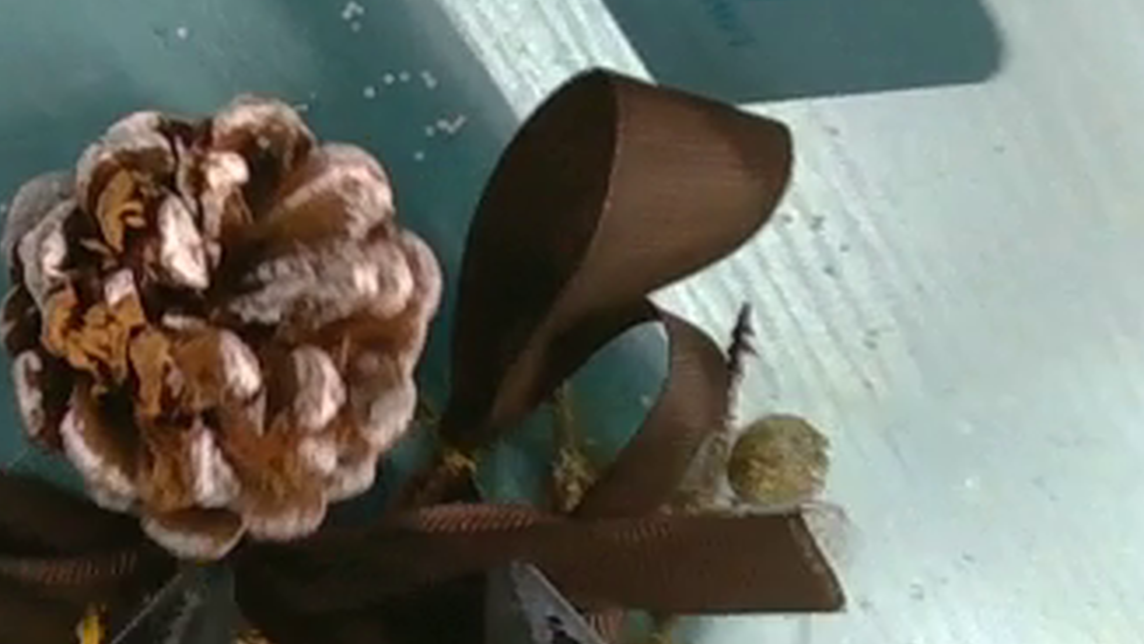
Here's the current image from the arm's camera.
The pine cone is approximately 41 millimetres in width.
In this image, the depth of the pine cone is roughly 130 millimetres.
